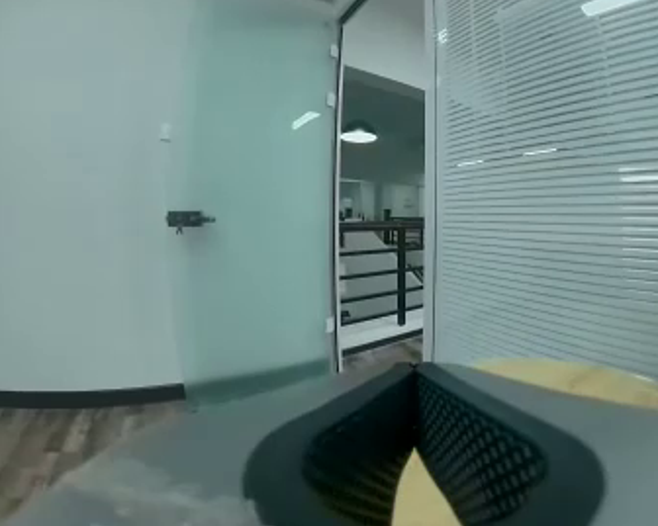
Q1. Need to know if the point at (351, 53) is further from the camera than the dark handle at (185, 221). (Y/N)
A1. Y.

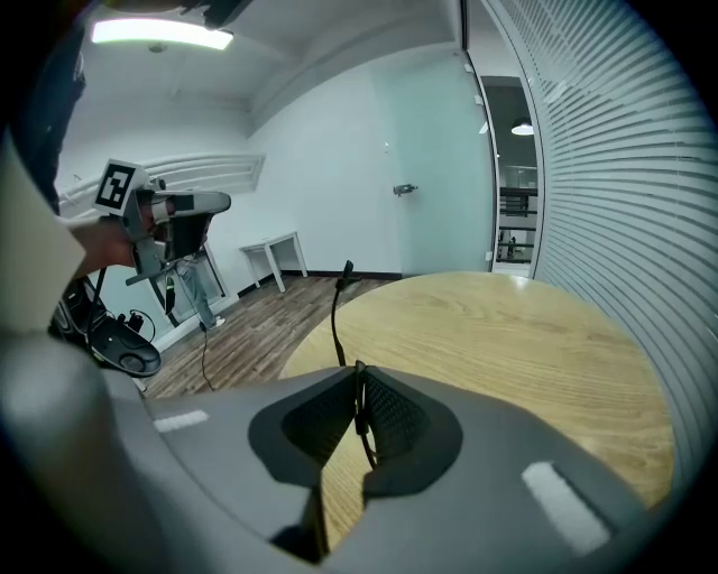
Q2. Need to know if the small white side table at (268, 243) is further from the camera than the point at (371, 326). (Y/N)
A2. Y.

